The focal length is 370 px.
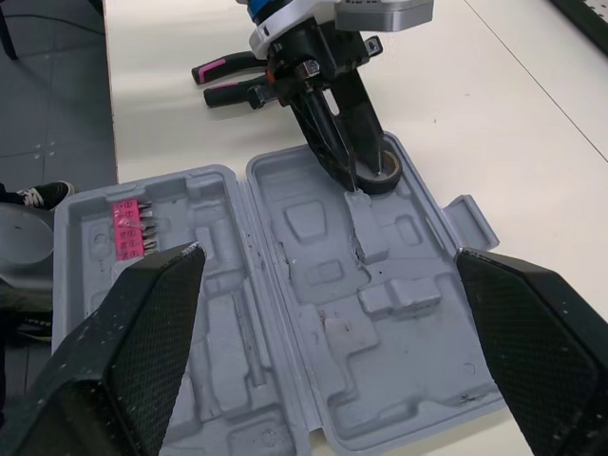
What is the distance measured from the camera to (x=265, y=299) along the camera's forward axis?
0.219 m

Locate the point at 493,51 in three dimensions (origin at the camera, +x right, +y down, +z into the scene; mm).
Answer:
(196, -188, 381)

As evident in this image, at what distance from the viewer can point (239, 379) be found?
0.651 feet

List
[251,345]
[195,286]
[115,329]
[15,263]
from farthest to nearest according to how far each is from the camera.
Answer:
[15,263] > [251,345] > [195,286] > [115,329]

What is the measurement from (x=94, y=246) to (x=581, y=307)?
0.251 metres

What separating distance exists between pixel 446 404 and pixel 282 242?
134 millimetres

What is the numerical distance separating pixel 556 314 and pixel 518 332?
1.2cm

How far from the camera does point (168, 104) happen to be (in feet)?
1.033

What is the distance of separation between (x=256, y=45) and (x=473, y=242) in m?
0.187

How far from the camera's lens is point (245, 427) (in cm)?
19.3

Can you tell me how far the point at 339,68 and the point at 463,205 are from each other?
119mm

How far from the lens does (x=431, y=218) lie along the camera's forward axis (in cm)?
25.8

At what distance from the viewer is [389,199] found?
0.269 meters

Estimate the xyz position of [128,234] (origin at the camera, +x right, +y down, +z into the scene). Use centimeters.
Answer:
(-11.1, 0.1, 23.3)

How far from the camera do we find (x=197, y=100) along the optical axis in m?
0.318

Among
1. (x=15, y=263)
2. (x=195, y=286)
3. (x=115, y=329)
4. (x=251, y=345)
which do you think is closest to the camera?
(x=115, y=329)

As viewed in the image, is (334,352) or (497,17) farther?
(497,17)

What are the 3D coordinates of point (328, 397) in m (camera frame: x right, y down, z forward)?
(0.012, 0.089, 0.200)

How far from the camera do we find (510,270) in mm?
78

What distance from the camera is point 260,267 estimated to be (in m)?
0.230

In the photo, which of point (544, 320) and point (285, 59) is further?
point (285, 59)

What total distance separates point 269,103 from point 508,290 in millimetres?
280

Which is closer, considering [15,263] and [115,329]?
[115,329]
